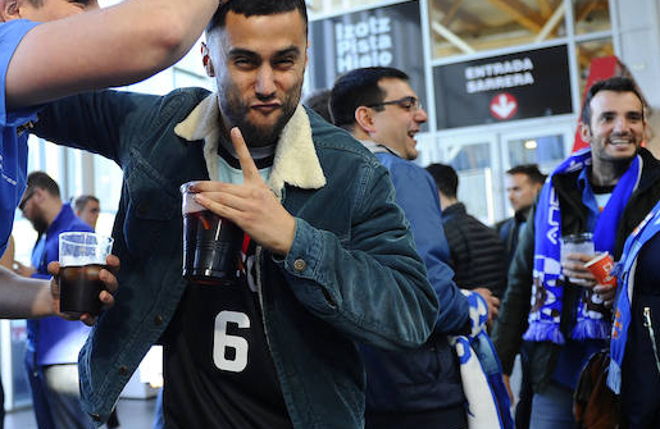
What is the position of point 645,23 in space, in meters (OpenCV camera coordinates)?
(3.70, -2.26, 9.32)

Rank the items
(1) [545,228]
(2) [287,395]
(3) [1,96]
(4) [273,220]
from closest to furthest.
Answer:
(3) [1,96] → (4) [273,220] → (2) [287,395] → (1) [545,228]

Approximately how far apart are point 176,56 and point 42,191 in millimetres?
3088

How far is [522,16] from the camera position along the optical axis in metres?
10.3

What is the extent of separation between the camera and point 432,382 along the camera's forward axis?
6.38 feet

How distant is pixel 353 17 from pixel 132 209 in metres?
10.1

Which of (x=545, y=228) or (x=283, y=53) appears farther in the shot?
(x=545, y=228)

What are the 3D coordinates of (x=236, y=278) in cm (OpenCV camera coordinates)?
(-16, 11, 123)

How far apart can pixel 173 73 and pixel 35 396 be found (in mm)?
6838

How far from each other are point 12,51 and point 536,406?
7.12 ft

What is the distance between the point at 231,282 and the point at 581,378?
58.0 inches

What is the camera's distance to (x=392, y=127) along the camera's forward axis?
7.95ft

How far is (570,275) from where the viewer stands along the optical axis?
2.31 metres

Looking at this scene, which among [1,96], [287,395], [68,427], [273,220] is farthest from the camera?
[68,427]

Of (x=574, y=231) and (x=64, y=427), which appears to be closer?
(x=574, y=231)

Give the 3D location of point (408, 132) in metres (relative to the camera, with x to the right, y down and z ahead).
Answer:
(0.25, -0.27, 2.47)

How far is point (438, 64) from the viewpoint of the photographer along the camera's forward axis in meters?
10.4

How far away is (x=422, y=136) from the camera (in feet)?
34.0

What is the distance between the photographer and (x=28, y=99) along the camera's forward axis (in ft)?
3.12

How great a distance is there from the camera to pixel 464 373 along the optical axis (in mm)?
2017

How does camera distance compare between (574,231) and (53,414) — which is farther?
(53,414)

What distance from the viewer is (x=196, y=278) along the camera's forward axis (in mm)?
1155

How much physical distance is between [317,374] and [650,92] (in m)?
8.80
